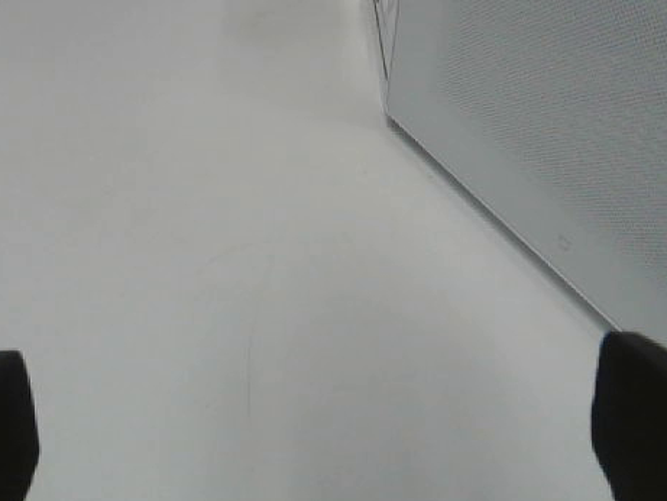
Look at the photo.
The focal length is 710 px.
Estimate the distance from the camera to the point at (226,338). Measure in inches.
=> 17.1 in.
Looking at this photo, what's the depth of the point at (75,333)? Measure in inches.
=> 17.0 in.
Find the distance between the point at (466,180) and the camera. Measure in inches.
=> 19.8 in.
